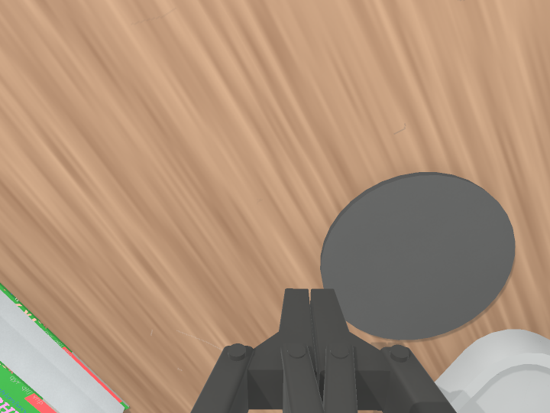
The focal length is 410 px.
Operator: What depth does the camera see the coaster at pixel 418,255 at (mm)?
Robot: approx. 188 millimetres
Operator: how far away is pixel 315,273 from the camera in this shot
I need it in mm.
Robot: approx. 197 millimetres
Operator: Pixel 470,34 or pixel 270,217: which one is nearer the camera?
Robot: pixel 470,34
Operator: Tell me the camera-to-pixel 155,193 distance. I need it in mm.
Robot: approx. 180 millimetres
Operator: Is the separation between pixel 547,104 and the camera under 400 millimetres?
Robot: yes
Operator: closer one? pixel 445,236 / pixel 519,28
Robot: pixel 519,28
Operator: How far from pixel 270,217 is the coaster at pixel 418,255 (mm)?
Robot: approx. 70 millimetres
